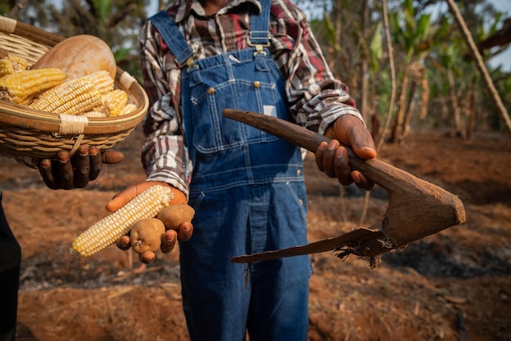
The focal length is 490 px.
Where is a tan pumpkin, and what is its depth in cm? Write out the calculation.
Position in the image: (79, 56)
Edge pixels: (39, 58), (113, 56)
Span in pixels = √((113 − 39)² + (58 − 56)²) = 74 px
True span ≈ 16.1 cm
Distance = focal length × true span / span in pixels = 490 × 16.1 / 74 = 106.6 cm
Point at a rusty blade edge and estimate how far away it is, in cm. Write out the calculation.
Position in the image: (315, 246)
Edge pixels: (232, 261), (382, 233)
Span in pixels = √((382 − 232)² + (261 − 233)²) = 153 px
True span ≈ 23.8 cm
Distance = focal length × true span / span in pixels = 490 × 23.8 / 153 = 76.2 cm
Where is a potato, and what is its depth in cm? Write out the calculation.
Position in the image: (176, 215)
Edge pixels: (158, 218), (194, 210)
Span in pixels = √((194 − 158)² + (218 − 210)²) = 37 px
True span ≈ 6.0 cm
Distance = focal length × true span / span in pixels = 490 × 6.0 / 37 = 79.5 cm
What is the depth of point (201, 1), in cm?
104.2
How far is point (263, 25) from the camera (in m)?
1.00
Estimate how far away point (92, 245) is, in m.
0.82
